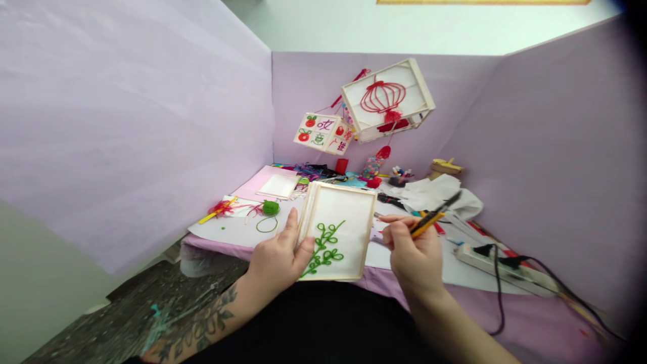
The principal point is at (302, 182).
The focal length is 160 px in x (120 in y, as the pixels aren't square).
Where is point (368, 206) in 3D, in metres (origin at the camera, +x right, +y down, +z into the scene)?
(0.119, 0.058, 0.288)

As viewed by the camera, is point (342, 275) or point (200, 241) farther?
point (200, 241)

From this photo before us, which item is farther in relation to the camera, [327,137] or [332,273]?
[327,137]

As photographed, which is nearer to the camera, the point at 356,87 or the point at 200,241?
the point at 200,241

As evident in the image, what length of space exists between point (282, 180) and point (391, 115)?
1.519 feet

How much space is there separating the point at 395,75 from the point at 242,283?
70.6 cm

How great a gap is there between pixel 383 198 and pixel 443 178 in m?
0.216

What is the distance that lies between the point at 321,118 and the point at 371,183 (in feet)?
1.326

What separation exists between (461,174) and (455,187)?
0.292 ft

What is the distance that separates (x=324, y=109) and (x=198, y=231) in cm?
71.1

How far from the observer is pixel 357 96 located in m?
0.480

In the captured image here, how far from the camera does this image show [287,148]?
86.4 centimetres

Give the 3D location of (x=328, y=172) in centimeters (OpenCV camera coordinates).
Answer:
(12.5, -6.1, 77.1)

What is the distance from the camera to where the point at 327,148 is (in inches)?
22.35

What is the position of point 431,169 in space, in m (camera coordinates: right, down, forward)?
(0.487, -0.062, 0.600)

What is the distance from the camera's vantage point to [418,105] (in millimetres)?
424

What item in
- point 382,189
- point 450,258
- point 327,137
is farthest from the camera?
point 382,189

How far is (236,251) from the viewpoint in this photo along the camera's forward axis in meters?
0.361

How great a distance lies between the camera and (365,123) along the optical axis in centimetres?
47.1

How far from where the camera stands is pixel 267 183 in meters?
0.633

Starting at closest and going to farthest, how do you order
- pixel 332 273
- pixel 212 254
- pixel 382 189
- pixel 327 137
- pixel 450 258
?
pixel 332 273, pixel 450 258, pixel 212 254, pixel 327 137, pixel 382 189

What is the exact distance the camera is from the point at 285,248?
8.33 inches

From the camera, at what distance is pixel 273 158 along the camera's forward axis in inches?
35.09
